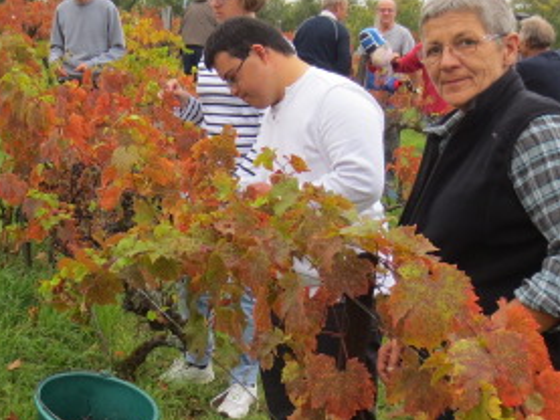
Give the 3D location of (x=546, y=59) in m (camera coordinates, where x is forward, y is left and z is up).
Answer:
(3.06, -1.13, 0.65)

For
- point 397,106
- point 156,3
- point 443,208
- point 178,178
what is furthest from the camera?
point 156,3

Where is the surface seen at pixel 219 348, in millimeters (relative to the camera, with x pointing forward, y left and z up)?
(2092, 190, -418)

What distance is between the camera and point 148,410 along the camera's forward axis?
2705mm

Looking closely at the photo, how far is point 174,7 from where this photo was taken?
3156 cm

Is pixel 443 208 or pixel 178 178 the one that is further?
pixel 178 178

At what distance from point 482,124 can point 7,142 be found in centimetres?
281

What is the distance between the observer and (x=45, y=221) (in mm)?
3183

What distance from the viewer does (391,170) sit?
26.2ft

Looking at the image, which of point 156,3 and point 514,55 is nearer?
point 514,55

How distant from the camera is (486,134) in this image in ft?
5.73

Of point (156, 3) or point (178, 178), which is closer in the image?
point (178, 178)

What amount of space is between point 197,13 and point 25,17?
7463 mm

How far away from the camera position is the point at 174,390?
341cm

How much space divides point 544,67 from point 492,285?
5.05 ft

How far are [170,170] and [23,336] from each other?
143 centimetres

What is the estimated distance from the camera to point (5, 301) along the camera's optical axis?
376 centimetres

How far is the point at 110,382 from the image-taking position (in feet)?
9.21

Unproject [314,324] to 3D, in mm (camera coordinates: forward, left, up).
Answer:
(1507, -69, -244)

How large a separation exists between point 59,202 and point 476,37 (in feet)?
7.81

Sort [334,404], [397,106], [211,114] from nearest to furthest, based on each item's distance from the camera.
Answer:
[334,404], [211,114], [397,106]

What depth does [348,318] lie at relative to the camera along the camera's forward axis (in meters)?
1.63

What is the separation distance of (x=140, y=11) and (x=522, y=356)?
19.8 m
